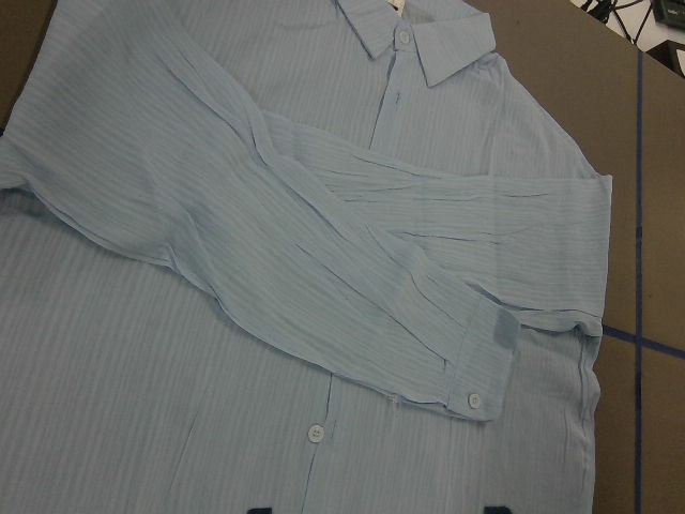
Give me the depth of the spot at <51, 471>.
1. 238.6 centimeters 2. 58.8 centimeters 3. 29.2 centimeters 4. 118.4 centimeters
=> 3
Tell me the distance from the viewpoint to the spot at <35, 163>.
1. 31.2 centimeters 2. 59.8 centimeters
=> 1
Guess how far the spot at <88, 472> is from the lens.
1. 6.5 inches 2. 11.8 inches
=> 2
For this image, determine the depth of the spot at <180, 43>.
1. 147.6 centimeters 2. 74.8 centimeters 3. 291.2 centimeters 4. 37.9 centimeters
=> 4
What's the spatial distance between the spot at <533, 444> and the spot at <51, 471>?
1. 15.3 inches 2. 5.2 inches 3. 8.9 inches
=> 1
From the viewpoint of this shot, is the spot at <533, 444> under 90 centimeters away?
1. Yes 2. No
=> 1
